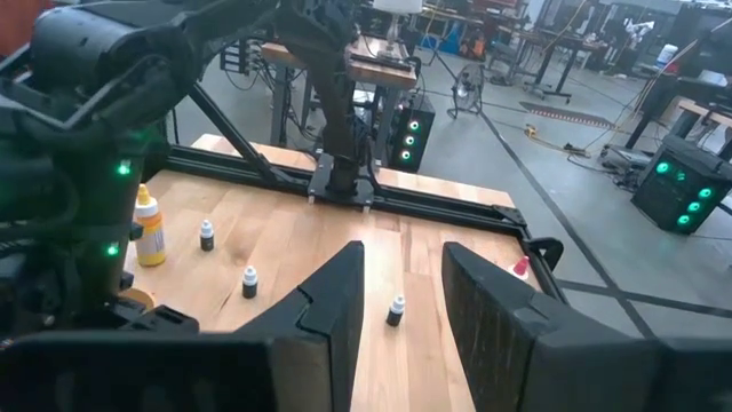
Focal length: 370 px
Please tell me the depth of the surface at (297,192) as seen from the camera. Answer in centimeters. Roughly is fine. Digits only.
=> 73
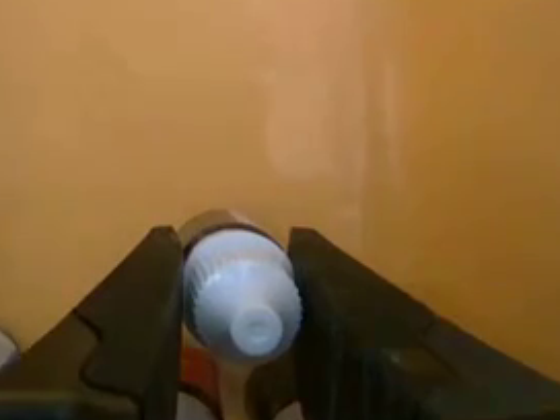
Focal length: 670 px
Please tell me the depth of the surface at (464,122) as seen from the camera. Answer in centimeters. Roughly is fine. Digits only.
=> 13
